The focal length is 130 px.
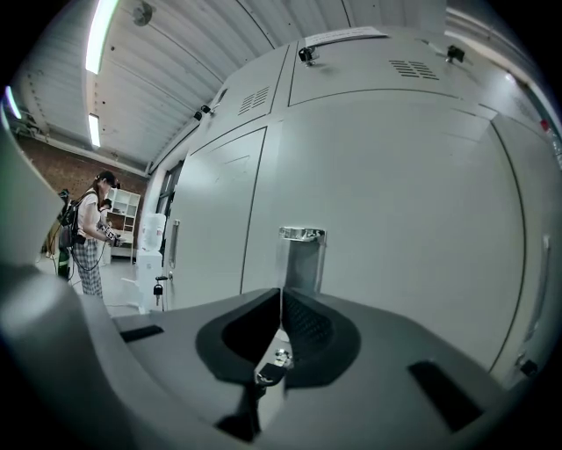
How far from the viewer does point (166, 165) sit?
250.5 cm

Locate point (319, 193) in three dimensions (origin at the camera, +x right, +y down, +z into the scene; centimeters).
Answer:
(3.5, -2.6, 11.5)

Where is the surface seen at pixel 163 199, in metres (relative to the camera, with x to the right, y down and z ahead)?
(-2.808, -0.577, 2.564)

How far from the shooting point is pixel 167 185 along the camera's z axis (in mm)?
2649

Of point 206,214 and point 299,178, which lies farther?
point 206,214

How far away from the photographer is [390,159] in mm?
88

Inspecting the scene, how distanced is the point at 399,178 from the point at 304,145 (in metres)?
0.098

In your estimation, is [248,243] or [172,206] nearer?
[248,243]

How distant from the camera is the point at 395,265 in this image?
0.251ft

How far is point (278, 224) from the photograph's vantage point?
0.423 ft

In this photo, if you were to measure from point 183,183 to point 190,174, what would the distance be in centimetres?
3.4

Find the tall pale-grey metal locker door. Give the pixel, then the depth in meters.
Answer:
[396,220], 0.081 meters

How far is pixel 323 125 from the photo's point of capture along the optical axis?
0.405 feet

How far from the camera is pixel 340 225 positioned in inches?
4.01

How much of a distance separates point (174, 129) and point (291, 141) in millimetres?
3039

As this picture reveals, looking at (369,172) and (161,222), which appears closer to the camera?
(369,172)

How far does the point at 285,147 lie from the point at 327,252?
0.123 meters

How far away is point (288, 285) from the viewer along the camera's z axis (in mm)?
119
